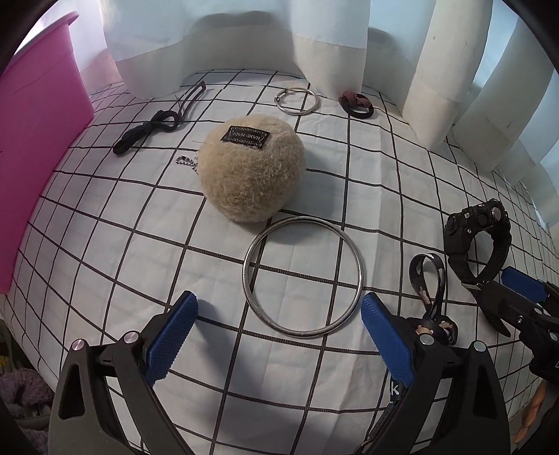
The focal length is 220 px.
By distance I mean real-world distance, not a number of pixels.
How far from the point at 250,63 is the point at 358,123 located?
0.562 ft

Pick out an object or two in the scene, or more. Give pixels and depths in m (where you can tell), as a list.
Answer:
- checked cloth [105,266]: 0.117 m
- plush ball [250,168]: 0.105 m
- curtain [437,70]
- big ring [303,277]

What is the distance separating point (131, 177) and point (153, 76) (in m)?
0.14

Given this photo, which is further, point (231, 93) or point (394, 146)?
point (231, 93)

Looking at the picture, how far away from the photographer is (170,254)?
0.12 metres

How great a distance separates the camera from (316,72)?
17.5 centimetres

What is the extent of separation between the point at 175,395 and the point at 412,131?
1.032 ft

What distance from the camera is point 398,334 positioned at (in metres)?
0.07

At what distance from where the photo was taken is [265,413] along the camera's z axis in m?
0.09

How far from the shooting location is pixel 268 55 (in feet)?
0.67

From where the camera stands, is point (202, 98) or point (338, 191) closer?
point (338, 191)

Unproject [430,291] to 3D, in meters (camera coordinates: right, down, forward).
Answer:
(0.108, 0.041, 0.121)

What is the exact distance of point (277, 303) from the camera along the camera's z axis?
0.12 meters

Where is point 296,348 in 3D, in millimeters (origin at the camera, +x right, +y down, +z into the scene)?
(10, 63, 107)

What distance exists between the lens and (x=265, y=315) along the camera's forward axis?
0.11 metres

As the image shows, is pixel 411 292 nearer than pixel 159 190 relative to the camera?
Yes

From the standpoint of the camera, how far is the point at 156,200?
139 mm

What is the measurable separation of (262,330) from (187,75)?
12.16 inches
